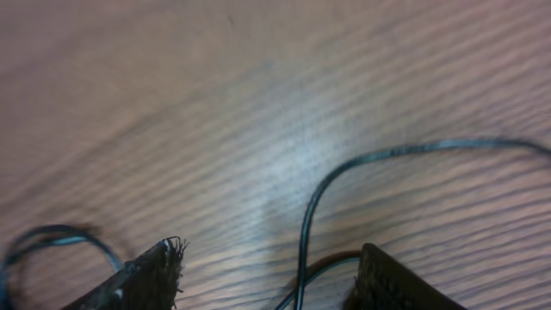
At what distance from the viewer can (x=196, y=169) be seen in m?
0.211

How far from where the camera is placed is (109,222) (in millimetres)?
217

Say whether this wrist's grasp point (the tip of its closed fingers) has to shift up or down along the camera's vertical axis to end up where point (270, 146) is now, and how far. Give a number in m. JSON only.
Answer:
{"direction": "up", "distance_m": 0.040}

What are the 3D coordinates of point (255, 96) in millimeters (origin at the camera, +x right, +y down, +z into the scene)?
(-13, -43, 210)

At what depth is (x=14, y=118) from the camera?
0.810ft

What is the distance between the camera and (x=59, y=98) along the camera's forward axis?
24.1 centimetres

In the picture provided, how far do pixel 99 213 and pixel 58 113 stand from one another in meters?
0.098

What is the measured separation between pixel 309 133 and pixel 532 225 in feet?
0.484

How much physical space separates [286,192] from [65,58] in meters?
0.230

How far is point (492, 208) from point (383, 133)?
0.081m

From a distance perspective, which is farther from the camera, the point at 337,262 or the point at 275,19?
the point at 275,19

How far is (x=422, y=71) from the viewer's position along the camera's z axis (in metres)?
0.192

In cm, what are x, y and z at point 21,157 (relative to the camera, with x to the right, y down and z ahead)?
(-21.8, 0.3, 24.0)

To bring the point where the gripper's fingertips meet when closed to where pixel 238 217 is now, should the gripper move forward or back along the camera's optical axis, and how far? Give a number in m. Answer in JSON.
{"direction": "forward", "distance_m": 0.105}

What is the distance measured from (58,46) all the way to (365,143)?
0.278m

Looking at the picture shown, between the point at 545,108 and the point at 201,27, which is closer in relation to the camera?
the point at 545,108

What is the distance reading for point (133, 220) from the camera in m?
0.214

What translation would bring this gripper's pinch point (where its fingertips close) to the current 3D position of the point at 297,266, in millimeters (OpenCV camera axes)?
(17, 42, 94)

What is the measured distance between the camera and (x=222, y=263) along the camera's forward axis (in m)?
0.198

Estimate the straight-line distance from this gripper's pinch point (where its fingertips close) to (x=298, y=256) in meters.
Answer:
0.102

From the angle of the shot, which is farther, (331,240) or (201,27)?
(201,27)

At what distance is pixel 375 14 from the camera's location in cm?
20.3

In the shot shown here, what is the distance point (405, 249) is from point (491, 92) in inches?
4.64

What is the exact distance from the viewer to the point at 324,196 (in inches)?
7.56

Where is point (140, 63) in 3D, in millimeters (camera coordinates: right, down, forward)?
(-111, -76, 232)
